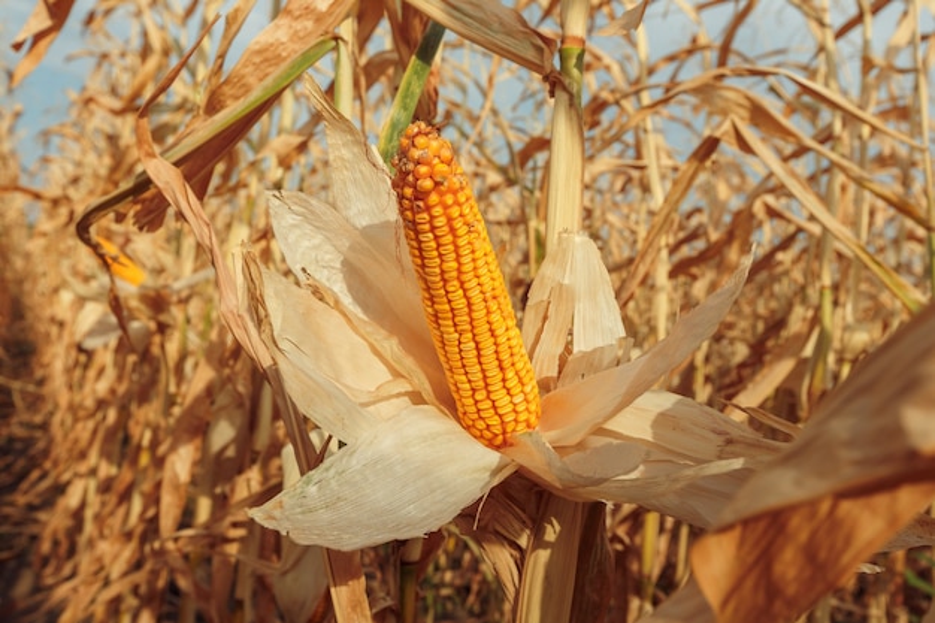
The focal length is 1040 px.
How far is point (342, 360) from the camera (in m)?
0.608
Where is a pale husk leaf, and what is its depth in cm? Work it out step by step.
Position in the image: (389, 484)
Edges: (263, 523), (496, 451)
Apparent size = sqrt((496 - 263)**2 + (523 - 451)**2) = 244 px
Real size ~ 12.5 cm
Depth = focal length * real size / apparent size = 1040 * 12.5 / 244 = 53.3 cm
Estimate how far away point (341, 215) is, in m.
0.636
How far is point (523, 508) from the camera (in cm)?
59.4
